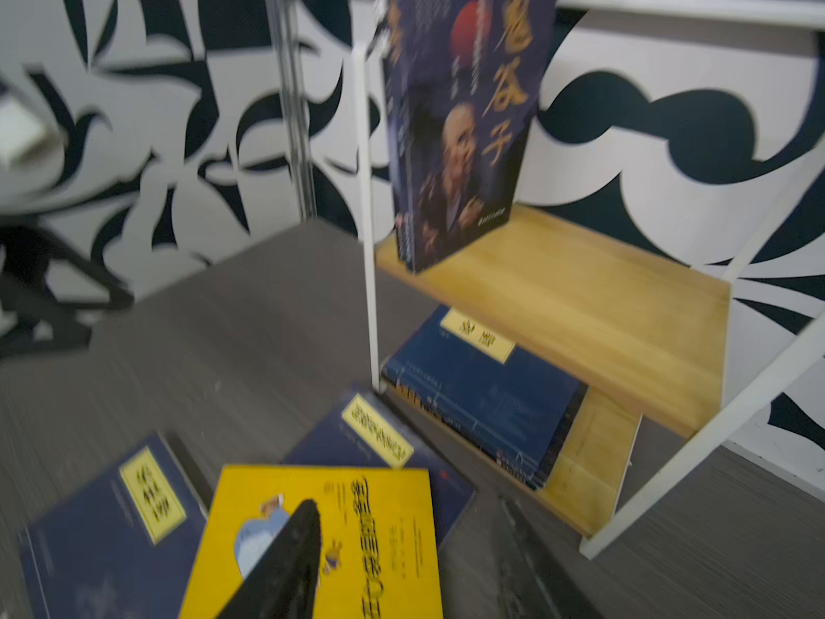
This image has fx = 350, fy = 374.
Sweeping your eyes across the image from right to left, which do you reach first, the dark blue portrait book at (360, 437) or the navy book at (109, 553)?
the dark blue portrait book

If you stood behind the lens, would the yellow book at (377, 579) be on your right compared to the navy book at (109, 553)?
yes

